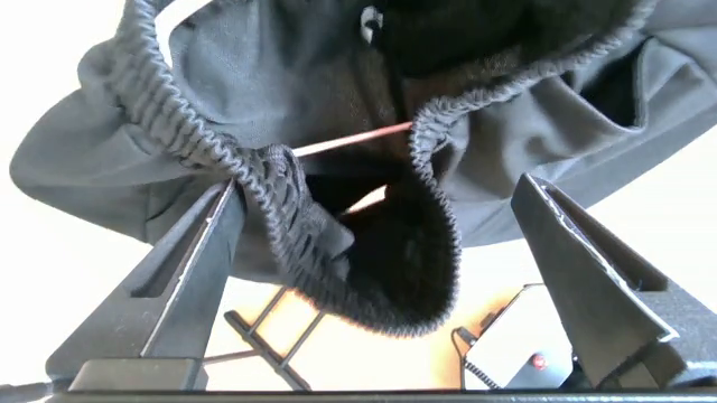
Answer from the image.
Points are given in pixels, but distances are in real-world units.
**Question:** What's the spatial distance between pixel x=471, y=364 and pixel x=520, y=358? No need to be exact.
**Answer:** 11cm

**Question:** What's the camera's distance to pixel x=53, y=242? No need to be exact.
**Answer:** 68cm

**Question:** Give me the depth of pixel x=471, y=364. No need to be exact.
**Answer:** 86cm

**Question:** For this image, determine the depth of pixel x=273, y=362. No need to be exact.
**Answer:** 122cm

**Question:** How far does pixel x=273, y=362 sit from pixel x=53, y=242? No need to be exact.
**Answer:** 77cm

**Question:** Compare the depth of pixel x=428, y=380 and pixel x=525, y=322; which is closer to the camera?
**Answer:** Pixel x=525, y=322

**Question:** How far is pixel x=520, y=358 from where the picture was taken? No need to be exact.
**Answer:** 85cm

